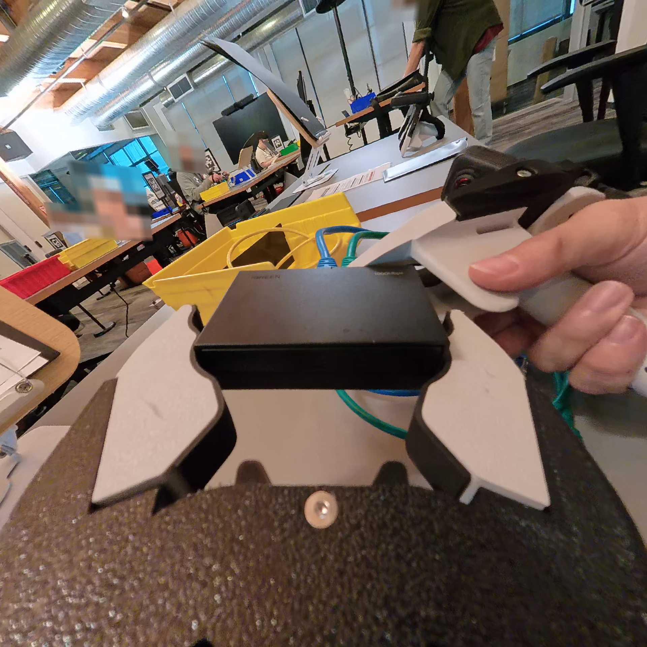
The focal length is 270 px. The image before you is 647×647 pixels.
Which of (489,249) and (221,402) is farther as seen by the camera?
(489,249)

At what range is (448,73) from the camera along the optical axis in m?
2.39

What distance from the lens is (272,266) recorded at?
11.12 inches

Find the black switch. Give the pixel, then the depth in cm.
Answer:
(322,315), 9.6 cm

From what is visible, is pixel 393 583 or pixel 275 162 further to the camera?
pixel 275 162

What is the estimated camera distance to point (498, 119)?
3807mm

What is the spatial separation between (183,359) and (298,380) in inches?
1.51

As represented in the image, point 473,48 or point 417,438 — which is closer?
point 417,438

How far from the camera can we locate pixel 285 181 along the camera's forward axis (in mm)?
4106

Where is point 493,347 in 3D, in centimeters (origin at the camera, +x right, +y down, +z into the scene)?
(5.9, 0.8, 9.3)

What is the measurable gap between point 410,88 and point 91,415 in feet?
9.58

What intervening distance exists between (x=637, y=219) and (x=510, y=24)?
638.9 cm

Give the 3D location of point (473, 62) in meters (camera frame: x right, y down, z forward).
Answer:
(1.261, -2.189, 2.279)

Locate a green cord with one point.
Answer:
[349, 251]

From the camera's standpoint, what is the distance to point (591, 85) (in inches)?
38.52

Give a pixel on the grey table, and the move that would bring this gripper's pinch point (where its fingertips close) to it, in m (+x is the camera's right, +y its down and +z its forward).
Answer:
(403, 195), offset (0.172, -0.264, 0.439)

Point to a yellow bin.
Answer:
[245,252]

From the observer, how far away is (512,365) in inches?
3.40

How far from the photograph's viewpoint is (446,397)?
0.248 feet

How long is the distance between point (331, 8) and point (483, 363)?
466.1cm

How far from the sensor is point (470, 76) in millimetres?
2349

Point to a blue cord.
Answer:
(324, 251)
